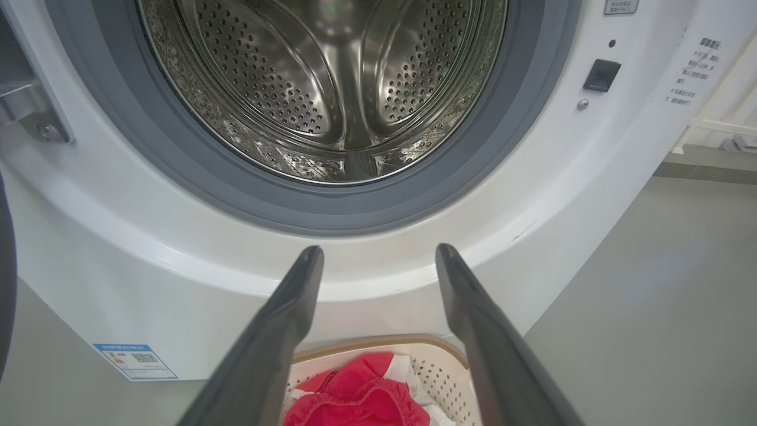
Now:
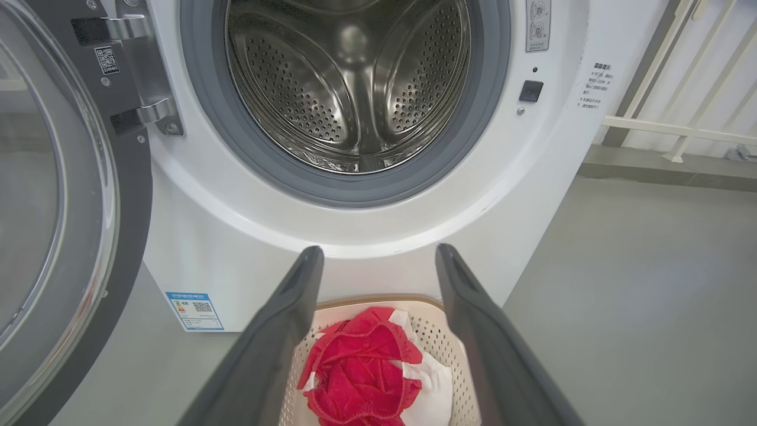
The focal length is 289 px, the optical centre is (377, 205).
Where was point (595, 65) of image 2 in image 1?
[701, 41]
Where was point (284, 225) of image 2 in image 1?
[241, 261]
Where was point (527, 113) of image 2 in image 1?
[592, 108]
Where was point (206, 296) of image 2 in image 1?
[146, 347]
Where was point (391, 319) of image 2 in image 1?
[390, 373]
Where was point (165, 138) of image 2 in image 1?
[44, 146]
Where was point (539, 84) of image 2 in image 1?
[615, 65]
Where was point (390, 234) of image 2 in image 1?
[387, 266]
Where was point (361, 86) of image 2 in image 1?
[345, 64]
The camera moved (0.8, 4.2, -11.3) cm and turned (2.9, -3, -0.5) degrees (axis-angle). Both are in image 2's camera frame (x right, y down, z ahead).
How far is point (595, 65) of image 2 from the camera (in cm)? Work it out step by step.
In image 1: (701, 41)
Lens distortion: too large to triangulate
Depth by eye ≈ 28.9 cm
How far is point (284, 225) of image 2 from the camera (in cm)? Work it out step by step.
In image 1: (241, 261)
Lens distortion: small
With the camera's turn undone = (241, 261) rotated by (-2.9, 3, 0.5) degrees = (257, 274)
Disparity in y = 274 − 225 = 49 px
Pixels from centre = 274 − 205 = 69 px
Depth = (focal length × move down − pixels from centre × move ahead) ÷ disparity = (289 × 4.2 − 69 × (-11.3)) ÷ 49 = (1213.8 − (-779.7)) ÷ 49 = 1993.5 ÷ 49 = 40.7 cm
